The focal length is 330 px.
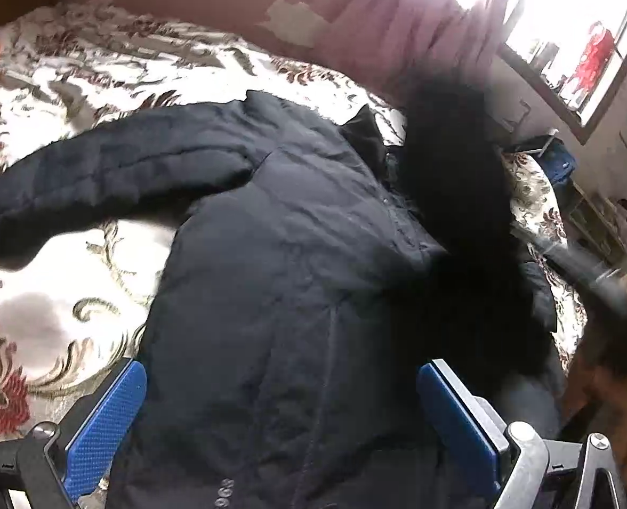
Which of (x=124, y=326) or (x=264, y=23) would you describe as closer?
(x=124, y=326)

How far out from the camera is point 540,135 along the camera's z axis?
3.980ft

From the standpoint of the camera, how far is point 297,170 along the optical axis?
12.02 inches

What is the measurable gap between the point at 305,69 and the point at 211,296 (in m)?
0.813

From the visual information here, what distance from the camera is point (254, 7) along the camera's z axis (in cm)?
85.3

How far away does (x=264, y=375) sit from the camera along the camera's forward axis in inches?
6.13

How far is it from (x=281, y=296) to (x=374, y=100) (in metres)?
0.841

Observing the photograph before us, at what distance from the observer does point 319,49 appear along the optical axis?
0.978 m

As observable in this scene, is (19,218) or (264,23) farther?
(264,23)

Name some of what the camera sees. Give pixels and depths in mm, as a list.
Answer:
- dark coat (288, 269): 206 mm

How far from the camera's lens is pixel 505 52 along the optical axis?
0.993 metres

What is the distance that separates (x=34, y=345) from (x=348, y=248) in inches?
9.21

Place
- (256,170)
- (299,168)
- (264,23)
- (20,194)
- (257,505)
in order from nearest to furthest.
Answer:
(257,505)
(20,194)
(256,170)
(299,168)
(264,23)

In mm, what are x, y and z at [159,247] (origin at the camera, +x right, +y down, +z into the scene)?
(-98, -5, 195)

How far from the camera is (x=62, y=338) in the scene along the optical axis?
0.430 feet

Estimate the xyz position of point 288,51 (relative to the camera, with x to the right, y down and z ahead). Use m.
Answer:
(-0.070, -0.706, 0.982)

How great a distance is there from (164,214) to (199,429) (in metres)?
0.151

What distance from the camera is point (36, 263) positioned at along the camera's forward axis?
0.491ft
